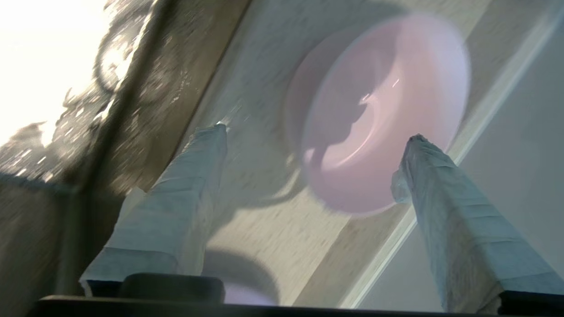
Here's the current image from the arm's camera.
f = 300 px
The estimated distance from the counter @ x=267, y=230 to the spot at pixel x=458, y=85 is 16.8 cm.
Subtracting the depth of the spot at pixel x=456, y=106 from that of the counter @ x=267, y=230 gives 3.4 cm.
Seen from the camera, the pink bowl @ x=382, y=110 lies at a depth of 21.2 cm.
The scene depth at the spot at pixel x=444, y=95 is 19.4 cm.
